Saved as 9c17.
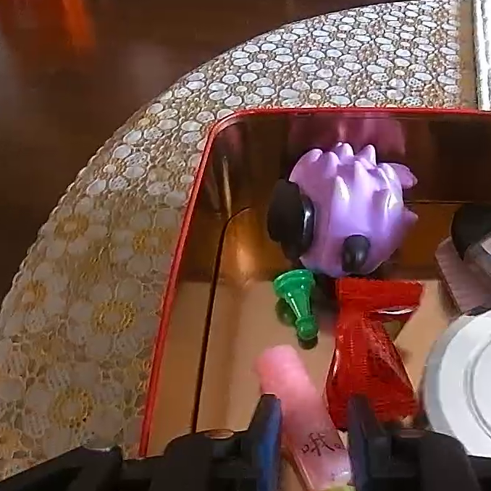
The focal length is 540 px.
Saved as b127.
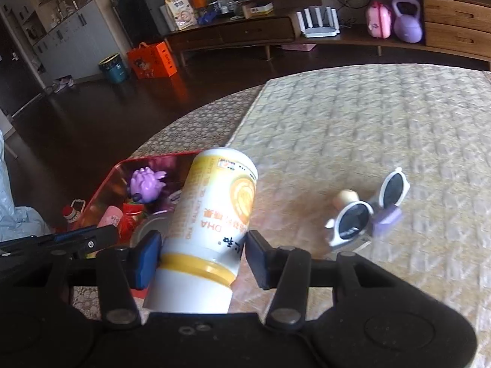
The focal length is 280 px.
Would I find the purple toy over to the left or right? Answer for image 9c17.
right

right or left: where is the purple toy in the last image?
left

